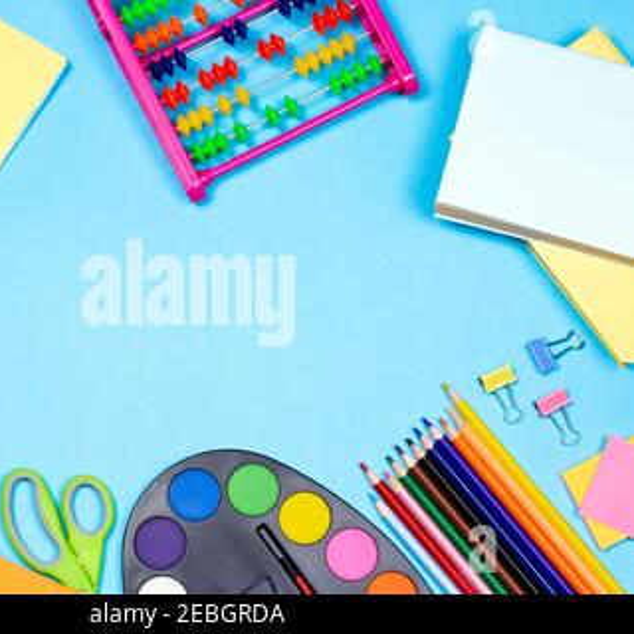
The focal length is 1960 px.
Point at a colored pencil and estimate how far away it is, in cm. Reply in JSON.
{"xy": [535, 496], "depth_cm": 109.5}
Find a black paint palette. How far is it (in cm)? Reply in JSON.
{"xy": [254, 535], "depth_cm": 108.3}
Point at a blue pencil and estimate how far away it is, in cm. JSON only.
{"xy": [494, 516], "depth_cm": 108.2}
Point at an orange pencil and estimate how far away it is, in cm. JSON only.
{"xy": [522, 508], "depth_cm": 108.8}
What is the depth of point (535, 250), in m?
1.126
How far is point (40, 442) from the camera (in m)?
1.103
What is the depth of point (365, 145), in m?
1.151
